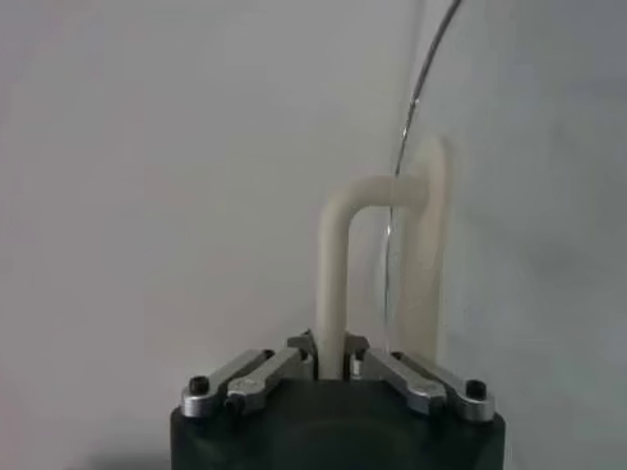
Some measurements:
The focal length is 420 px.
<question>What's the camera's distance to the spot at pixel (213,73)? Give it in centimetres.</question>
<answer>I'd estimate 46.2 cm.</answer>
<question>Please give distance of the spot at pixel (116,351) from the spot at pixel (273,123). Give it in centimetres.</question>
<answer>Approximately 33.7 cm.</answer>
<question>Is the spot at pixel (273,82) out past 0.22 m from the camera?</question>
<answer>Yes</answer>
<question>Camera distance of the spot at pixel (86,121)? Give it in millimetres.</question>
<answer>Around 451 mm.</answer>
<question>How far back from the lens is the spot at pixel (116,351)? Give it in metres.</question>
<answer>It's about 0.512 m away.</answer>
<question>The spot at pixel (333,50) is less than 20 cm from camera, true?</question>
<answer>No</answer>
